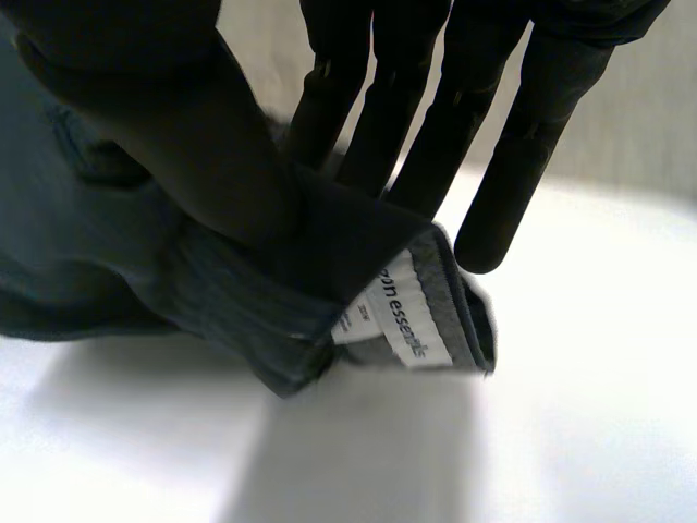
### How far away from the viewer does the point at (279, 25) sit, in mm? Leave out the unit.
617

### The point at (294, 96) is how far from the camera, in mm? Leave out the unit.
664

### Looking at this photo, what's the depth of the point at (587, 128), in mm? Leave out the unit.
603

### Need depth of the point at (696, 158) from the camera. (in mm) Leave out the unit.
592

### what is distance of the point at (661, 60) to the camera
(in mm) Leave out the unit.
548

